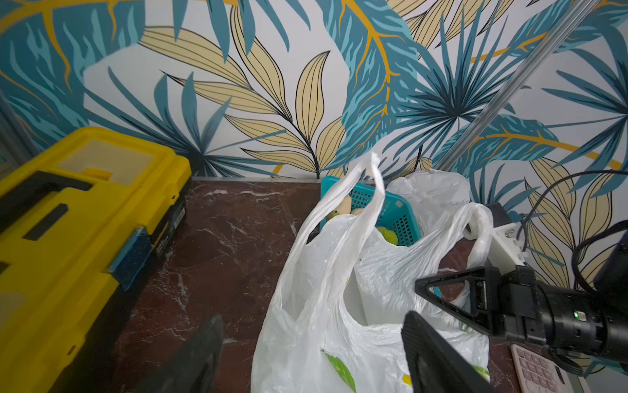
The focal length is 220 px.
Seen from the camera, the yellow toolbox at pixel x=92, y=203 lies at a depth of 28 cm.
Taken left-right from the claw, the yellow toolbox is located 28 cm to the left.
